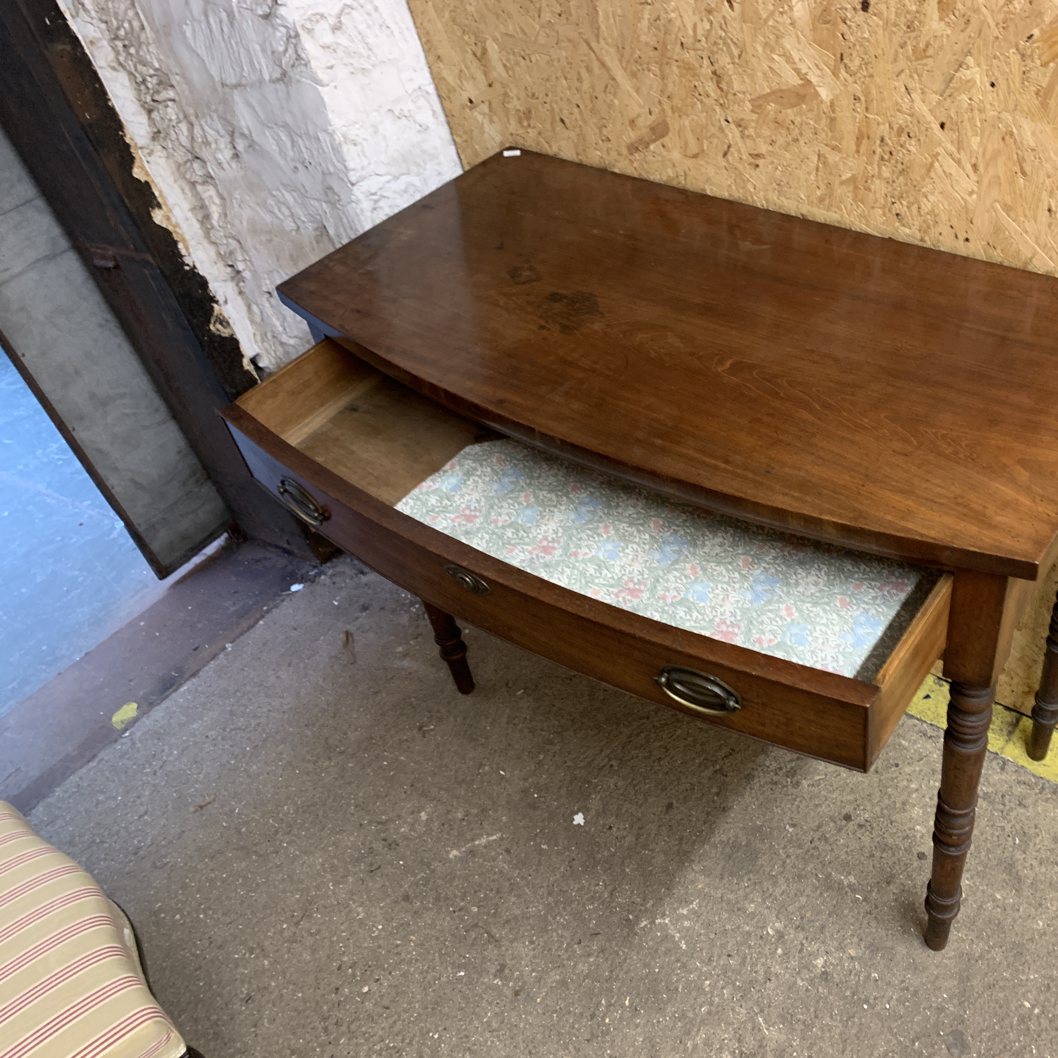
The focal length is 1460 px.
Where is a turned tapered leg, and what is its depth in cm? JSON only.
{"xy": [965, 731], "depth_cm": 177.2}
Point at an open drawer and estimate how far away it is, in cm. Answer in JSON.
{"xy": [552, 607], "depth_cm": 164.5}
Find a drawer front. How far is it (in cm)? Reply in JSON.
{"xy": [570, 615], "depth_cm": 163.7}
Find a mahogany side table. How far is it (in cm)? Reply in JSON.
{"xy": [725, 433], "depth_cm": 171.2}
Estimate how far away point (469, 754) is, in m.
2.491
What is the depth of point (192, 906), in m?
2.300
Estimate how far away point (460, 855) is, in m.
2.329
